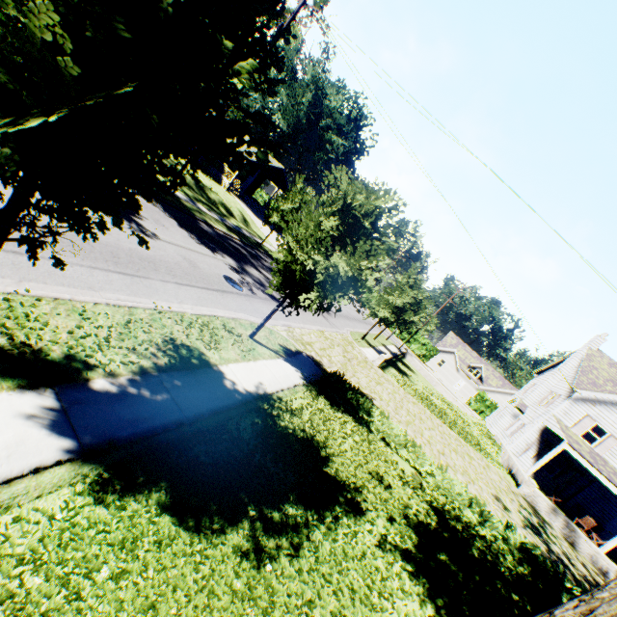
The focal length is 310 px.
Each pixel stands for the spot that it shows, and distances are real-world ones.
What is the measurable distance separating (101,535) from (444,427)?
1973cm

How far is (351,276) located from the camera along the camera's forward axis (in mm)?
8750

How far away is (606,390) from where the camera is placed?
74.0 ft

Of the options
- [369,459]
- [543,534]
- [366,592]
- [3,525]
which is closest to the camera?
[3,525]

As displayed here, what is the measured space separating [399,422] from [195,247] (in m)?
12.2

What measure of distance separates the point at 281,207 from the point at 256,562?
22.6 meters

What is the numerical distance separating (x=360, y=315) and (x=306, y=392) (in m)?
31.2

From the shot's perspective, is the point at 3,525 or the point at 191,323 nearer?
the point at 3,525

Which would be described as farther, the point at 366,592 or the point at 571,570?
the point at 571,570

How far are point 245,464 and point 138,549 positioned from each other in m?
2.27

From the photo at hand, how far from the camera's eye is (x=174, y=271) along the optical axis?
1036 centimetres

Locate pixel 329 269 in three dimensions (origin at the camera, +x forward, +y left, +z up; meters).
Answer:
(8.61, -0.58, 1.09)

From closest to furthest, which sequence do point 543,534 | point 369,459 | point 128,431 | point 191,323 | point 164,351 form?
point 128,431
point 164,351
point 191,323
point 369,459
point 543,534

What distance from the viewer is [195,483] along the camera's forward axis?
4699mm

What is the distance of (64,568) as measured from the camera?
3.02 m

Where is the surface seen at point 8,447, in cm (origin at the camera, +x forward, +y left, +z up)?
(344, 335, -155)

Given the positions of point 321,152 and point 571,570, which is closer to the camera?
point 571,570

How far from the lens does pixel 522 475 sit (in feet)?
62.2

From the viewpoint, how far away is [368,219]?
345 inches

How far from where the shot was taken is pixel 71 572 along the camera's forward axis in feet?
9.86

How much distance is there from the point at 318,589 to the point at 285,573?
602mm

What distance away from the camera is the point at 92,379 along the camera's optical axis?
4.85m

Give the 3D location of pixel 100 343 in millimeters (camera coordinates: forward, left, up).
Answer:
(5504, 3707, -628)
